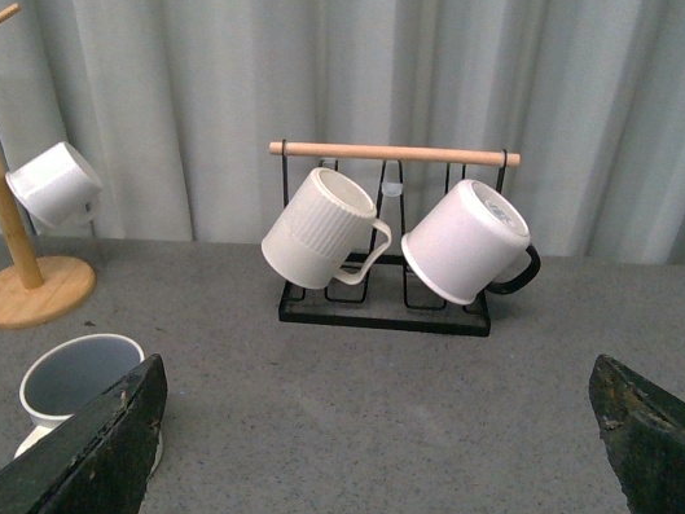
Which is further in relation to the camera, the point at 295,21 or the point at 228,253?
the point at 228,253

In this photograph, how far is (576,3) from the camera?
56.2cm

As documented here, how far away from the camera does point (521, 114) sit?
24.99 inches

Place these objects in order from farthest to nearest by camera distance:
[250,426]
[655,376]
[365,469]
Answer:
[655,376] → [250,426] → [365,469]

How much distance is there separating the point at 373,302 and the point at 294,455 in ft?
0.709

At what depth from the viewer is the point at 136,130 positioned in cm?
61.0

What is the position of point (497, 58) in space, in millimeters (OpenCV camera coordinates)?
(171, -219, 570)

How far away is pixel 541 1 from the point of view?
56.7 centimetres

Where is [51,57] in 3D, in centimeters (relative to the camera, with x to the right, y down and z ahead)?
(-34.6, -23.7, 59.5)

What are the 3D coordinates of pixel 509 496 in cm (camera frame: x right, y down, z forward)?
(12.5, 17.9, 38.9)

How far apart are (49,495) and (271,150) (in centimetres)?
48.4

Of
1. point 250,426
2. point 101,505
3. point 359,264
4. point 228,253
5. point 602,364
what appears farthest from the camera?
point 228,253

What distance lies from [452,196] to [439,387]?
0.583 feet

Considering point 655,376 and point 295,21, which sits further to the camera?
point 295,21

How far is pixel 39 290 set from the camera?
0.584m

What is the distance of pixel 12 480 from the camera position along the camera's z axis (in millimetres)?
65

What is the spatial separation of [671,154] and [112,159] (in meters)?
0.681

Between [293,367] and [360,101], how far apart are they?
1.039 feet

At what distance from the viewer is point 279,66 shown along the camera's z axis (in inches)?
22.58

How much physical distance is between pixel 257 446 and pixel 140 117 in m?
0.406

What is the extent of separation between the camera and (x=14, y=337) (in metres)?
0.529

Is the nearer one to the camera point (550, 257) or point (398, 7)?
point (398, 7)

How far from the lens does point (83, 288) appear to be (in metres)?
0.589
